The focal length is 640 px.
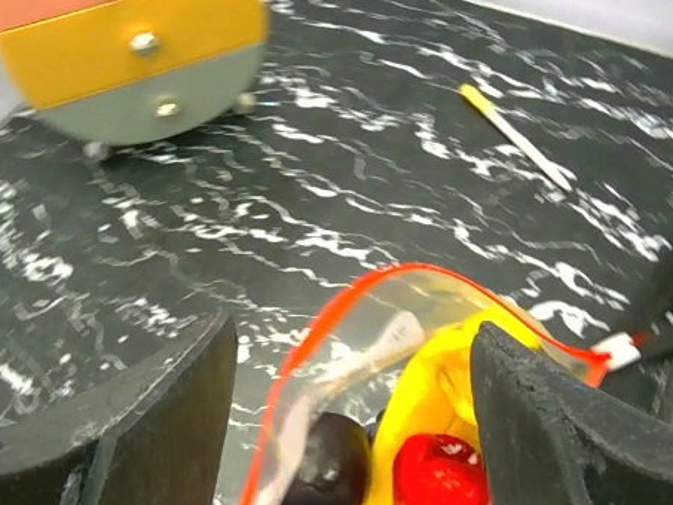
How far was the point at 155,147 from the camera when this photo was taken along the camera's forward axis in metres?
0.67

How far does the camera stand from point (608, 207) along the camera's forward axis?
0.59 meters

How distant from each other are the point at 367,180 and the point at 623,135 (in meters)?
0.27

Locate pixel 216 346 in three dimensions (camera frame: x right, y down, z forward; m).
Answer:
(-0.025, 0.020, 0.136)

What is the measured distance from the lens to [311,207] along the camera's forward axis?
0.61 metres

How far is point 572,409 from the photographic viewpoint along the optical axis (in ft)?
0.30

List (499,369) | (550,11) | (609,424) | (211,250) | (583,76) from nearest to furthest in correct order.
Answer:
(609,424) → (499,369) → (211,250) → (583,76) → (550,11)

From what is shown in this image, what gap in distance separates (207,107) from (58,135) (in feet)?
0.57

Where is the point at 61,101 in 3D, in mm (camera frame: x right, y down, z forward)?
(-243, -133, 575)

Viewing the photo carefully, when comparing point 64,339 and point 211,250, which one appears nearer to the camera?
point 64,339

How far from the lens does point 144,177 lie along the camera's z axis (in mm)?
650

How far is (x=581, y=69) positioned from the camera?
705 millimetres

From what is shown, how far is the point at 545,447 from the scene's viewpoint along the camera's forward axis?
0.289 ft

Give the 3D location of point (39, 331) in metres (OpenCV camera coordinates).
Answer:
(-0.254, 0.068, 0.555)

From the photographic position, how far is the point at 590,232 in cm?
57.9

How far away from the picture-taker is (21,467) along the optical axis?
69 mm

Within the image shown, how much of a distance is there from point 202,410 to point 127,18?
496 millimetres

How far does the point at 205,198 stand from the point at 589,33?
48.2 centimetres

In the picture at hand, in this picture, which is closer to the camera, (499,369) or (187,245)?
(499,369)

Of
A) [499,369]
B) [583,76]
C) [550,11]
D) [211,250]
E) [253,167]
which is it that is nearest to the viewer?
[499,369]

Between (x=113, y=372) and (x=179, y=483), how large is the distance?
1.477ft

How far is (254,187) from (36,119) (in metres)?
0.27

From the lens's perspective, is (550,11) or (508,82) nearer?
(508,82)
